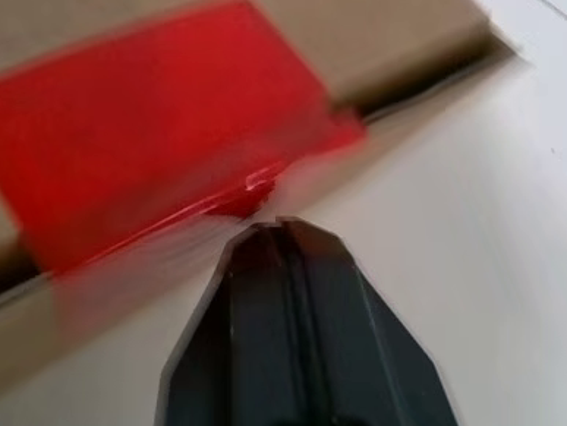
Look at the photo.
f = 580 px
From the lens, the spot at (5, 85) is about 7.1 cm away.
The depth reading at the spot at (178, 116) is 7.8 cm.
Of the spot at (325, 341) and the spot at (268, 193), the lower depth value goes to the spot at (325, 341).
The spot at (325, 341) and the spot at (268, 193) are 2.7 cm apart.
